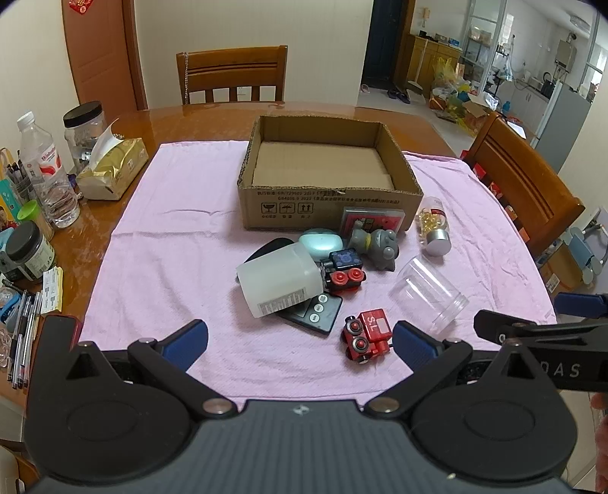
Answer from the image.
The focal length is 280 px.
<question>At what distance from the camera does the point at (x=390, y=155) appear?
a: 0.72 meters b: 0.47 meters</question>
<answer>b</answer>
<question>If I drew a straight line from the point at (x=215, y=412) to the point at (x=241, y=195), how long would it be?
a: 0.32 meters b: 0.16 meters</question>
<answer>a</answer>
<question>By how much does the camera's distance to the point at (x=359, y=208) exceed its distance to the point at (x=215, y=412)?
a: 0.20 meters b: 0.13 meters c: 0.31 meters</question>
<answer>c</answer>
